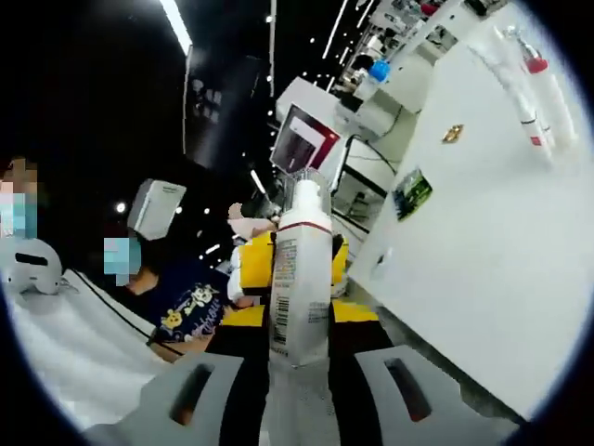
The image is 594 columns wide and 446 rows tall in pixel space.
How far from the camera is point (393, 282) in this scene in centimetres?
34.2

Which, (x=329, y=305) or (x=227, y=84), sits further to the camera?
(x=227, y=84)

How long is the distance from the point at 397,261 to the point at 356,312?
0.33 metres

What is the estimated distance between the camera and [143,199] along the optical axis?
191.3 cm

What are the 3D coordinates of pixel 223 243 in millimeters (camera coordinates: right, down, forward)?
(-1890, 601, 4643)

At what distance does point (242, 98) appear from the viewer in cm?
57.8

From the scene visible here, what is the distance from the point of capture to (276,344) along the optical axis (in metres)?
0.09

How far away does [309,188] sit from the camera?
125 millimetres

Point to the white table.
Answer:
(483, 252)

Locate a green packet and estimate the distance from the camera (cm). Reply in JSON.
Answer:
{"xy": [411, 193], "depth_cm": 43.4}

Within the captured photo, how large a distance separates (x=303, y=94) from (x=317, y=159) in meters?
4.48

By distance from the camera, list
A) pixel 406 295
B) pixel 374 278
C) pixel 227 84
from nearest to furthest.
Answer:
pixel 406 295, pixel 374 278, pixel 227 84

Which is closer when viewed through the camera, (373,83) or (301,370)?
(301,370)

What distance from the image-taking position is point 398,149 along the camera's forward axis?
2.52 metres

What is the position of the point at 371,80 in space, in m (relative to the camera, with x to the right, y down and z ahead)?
(1.211, -2.316, 2.494)

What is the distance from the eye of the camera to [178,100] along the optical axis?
1840 mm

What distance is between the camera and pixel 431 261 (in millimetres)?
274

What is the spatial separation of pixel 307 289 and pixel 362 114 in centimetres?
397.1

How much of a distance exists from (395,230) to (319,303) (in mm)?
400
